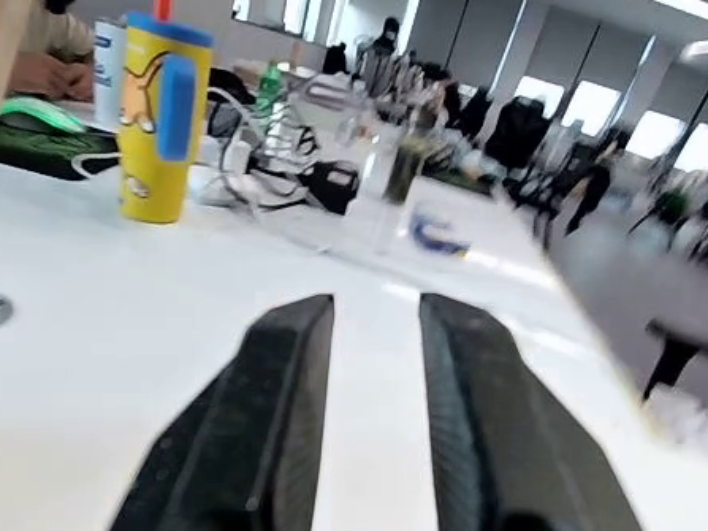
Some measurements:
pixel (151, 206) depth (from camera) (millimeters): 559
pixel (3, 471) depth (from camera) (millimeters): 235
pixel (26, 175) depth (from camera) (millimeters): 586
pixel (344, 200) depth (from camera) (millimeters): 798
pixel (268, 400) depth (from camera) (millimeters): 62
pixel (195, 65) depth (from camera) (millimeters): 507
